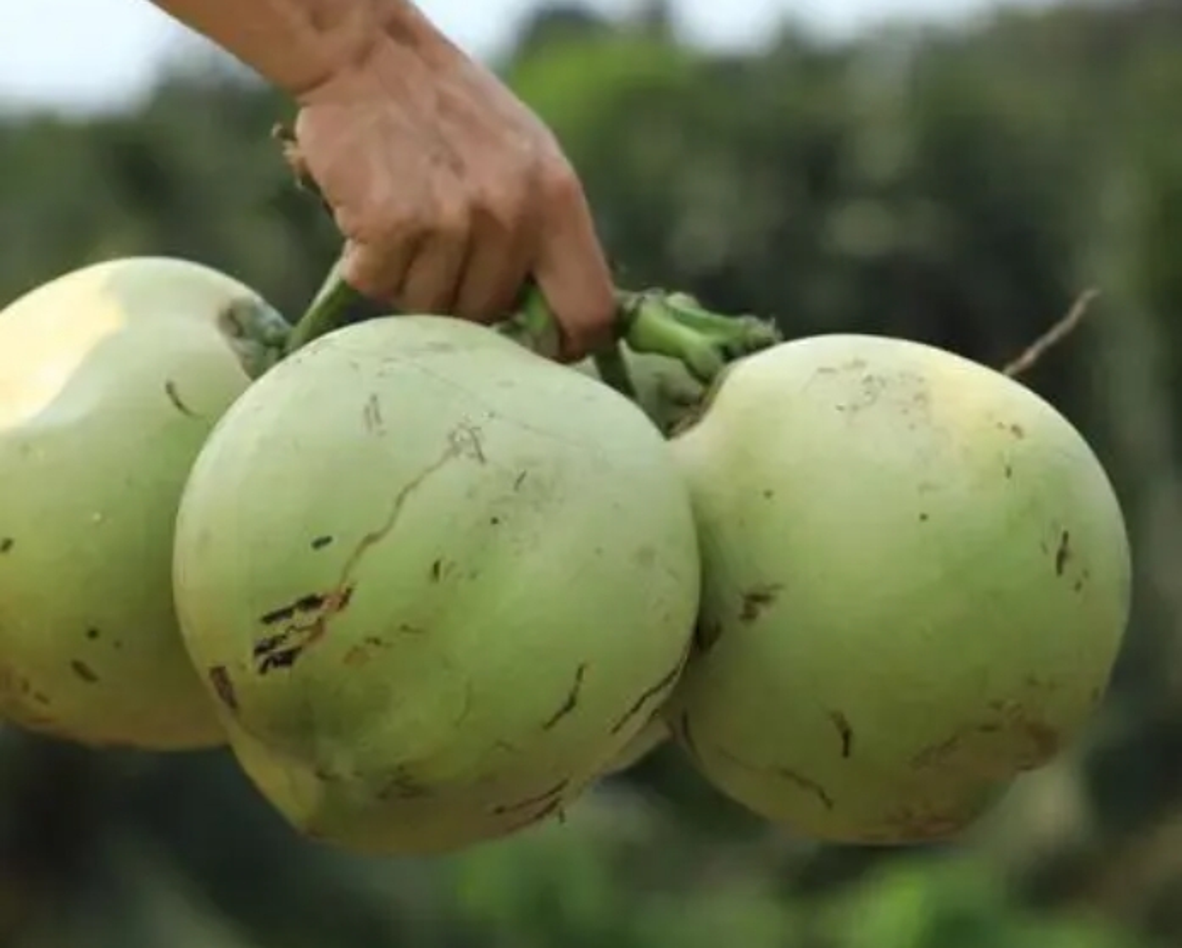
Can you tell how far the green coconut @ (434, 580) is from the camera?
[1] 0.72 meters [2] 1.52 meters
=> 2
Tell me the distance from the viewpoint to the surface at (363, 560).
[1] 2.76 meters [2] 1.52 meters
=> 2
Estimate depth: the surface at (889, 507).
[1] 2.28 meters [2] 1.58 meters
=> 2
